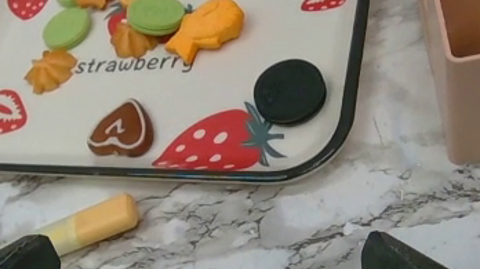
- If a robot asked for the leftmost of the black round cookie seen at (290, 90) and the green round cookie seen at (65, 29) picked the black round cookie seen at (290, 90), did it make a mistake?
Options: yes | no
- yes
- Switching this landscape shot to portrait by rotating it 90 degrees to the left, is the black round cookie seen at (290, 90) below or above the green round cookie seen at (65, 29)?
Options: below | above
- above
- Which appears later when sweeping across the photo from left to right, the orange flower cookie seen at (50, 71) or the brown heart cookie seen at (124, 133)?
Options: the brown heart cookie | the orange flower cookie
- the brown heart cookie
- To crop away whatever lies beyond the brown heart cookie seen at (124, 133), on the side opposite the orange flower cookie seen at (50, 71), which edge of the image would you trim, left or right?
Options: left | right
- right
